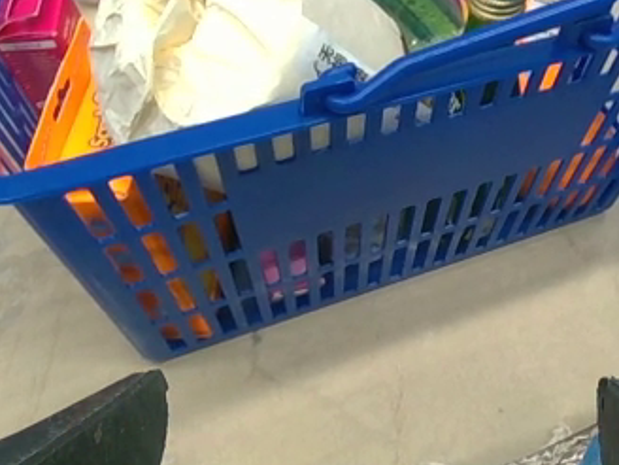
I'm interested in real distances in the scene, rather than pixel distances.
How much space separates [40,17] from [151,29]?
9.5 cm

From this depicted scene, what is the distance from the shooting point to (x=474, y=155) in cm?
36.7

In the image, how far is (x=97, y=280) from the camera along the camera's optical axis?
346mm

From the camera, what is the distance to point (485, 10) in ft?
1.129

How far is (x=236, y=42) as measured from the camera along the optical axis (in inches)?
11.47

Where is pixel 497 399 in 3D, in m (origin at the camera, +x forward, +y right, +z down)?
(0.420, 0.111, 0.099)

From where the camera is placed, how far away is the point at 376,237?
415mm

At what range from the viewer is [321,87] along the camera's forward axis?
0.275 metres

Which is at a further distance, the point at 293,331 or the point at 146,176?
the point at 293,331

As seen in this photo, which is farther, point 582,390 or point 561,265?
point 561,265

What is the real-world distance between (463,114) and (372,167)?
0.159 ft

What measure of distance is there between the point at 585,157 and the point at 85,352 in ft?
1.030

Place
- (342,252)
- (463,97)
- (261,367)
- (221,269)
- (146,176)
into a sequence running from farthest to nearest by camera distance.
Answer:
(261,367)
(342,252)
(221,269)
(463,97)
(146,176)

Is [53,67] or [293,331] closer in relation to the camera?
[53,67]

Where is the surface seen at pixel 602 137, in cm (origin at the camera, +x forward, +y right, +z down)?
(39.9, 16.5, -5.4)

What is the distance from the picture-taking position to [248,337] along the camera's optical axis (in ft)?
1.485

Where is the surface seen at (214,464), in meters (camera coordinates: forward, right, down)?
(0.407, -0.051, 0.126)

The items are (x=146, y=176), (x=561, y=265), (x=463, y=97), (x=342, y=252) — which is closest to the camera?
(x=146, y=176)

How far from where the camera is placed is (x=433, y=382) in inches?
16.88

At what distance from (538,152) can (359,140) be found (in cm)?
11.9

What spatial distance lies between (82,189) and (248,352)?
19.8 cm

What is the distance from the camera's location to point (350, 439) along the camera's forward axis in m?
0.411

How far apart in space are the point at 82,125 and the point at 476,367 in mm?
253
